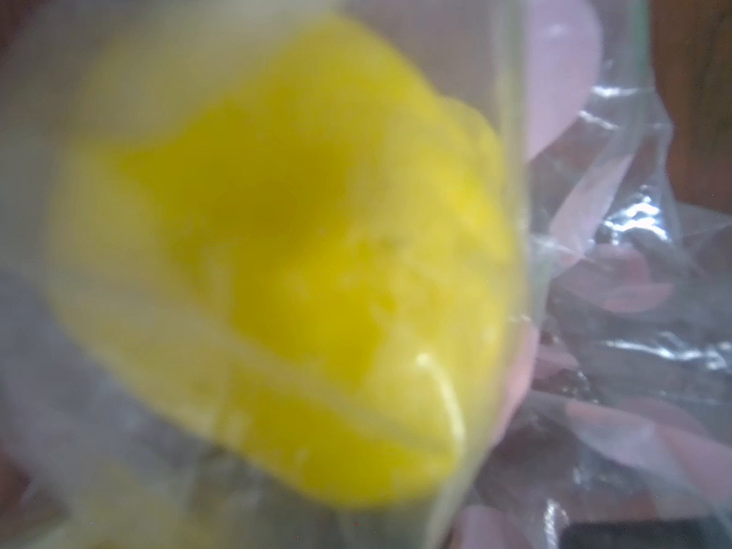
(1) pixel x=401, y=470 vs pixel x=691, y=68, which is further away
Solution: pixel x=691, y=68
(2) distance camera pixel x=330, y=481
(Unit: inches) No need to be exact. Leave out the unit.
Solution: 3
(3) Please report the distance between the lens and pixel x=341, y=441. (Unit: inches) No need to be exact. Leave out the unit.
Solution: 3
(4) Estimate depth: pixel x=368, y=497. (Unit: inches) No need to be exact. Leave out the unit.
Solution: 3
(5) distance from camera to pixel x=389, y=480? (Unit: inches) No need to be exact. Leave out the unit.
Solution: 3
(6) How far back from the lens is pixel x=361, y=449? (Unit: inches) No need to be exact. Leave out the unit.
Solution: 3
